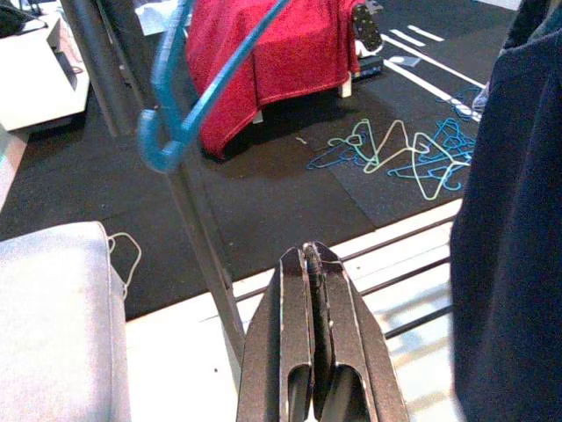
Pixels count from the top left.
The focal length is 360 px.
1. Estimate the true distance between the surface at x=122, y=39 and the surface at x=171, y=392.
~2.8 feet
2. Estimate the true distance between the surface at x=449, y=157 and the surface at x=446, y=152.
~0.1 feet
3. Estimate the true distance between the surface at x=256, y=109 and the surface at x=425, y=215.
~2.5 feet
4. How far is the surface at x=449, y=157 from where the picture was taken?
~4.4 feet
5. Which would the camera see as farther away: the surface at x=446, y=152 or the surface at x=171, y=392?
The surface at x=446, y=152
